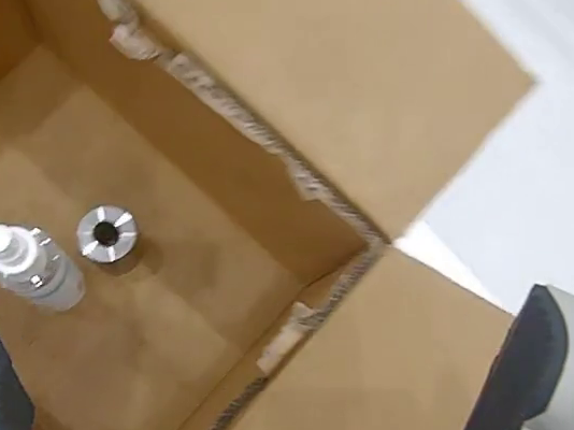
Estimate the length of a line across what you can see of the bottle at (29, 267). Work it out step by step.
True span ≈ 3.7 cm
Edges: (7, 289), (54, 243)
Apparent span = √((54 - 7)² + (289 - 243)²) = 66 px
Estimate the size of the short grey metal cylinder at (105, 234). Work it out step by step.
True span ≈ 4.0 cm
Edges: (76, 234), (138, 234)
Apparent span = 138 - 76 = 62 px
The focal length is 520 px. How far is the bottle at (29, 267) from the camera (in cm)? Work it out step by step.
Distance from the camera = focal length × true span / apparent span = 520 × 3.7 / 66 = 29.2 cm
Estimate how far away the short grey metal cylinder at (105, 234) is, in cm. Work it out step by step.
Distance from the camera = focal length × true span / apparent span = 520 × 4.0 / 62 = 33.5 cm
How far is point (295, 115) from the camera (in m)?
0.26
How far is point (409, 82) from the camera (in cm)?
27.2
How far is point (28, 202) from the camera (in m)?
0.39
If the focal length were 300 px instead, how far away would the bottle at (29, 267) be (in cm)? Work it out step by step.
Distance from the camera = focal length × true span / apparent span = 300 × 3.7 / 66 = 16.8 cm
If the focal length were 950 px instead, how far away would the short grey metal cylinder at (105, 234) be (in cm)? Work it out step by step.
Distance from the camera = focal length × true span / apparent span = 950 × 4.0 / 62 = 61.3 cm
